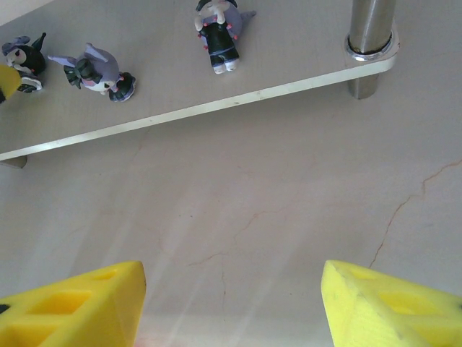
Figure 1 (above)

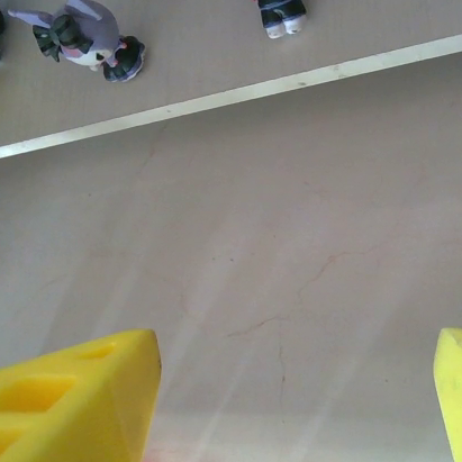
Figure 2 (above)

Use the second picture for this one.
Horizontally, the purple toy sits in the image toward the left.
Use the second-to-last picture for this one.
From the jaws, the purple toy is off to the left as seen in the photo.
